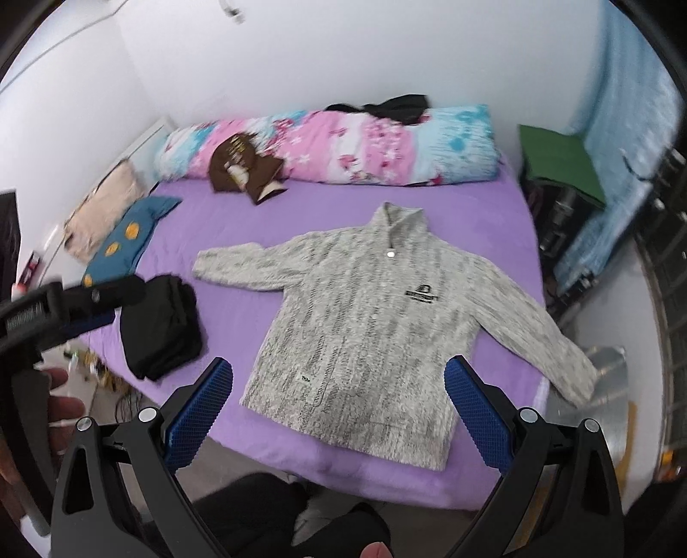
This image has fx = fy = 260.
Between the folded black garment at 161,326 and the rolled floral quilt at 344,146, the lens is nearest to the folded black garment.
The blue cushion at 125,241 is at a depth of 42.3 inches.
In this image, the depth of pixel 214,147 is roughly 45.6 inches.
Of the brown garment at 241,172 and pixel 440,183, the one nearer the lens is pixel 440,183.
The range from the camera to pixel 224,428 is 25.5 inches.
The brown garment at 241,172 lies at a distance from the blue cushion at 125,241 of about 29.4 inches.
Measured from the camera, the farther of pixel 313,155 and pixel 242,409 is pixel 313,155.
